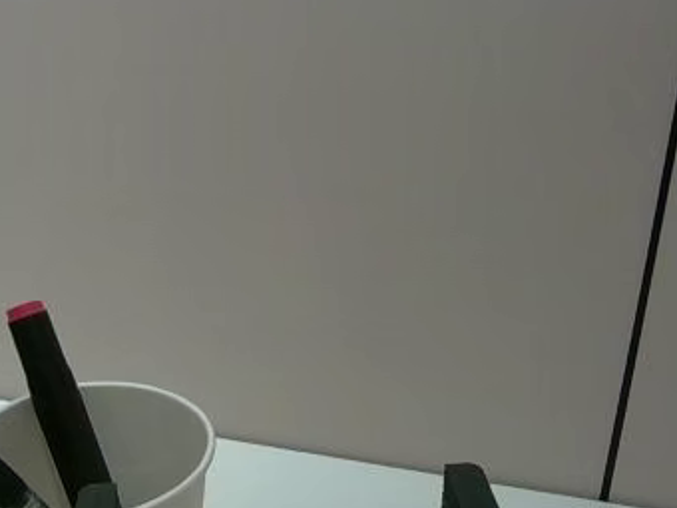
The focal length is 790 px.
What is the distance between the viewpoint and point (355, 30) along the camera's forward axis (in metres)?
0.380

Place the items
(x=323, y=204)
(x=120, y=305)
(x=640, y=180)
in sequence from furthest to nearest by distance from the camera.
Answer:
(x=120, y=305) → (x=323, y=204) → (x=640, y=180)

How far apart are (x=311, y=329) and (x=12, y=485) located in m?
0.211

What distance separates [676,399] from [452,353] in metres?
0.112

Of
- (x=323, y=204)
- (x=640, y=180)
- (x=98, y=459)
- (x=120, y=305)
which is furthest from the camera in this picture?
(x=120, y=305)

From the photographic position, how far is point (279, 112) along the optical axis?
40.1cm

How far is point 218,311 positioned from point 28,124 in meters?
0.151

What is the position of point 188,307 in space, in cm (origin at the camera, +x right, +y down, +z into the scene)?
(-8.8, 3.1, 45.0)

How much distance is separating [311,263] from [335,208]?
0.035m

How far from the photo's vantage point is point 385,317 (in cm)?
42.7

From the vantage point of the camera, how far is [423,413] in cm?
44.2

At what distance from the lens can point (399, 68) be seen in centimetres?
38.2

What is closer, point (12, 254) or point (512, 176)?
point (512, 176)

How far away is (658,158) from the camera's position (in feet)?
1.224

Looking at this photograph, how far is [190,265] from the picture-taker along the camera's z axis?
0.440 metres

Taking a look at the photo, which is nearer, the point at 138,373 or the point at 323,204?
the point at 323,204

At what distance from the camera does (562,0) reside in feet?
1.178

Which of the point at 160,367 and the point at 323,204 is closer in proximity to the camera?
the point at 323,204

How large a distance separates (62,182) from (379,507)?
25.3cm

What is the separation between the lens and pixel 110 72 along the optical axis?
41.1 cm

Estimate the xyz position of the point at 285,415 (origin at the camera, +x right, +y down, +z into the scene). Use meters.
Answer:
(-0.032, 0.095, 0.461)

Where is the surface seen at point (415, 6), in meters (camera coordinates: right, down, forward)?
(0.035, -0.115, 0.372)

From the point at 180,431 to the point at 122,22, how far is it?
0.730ft
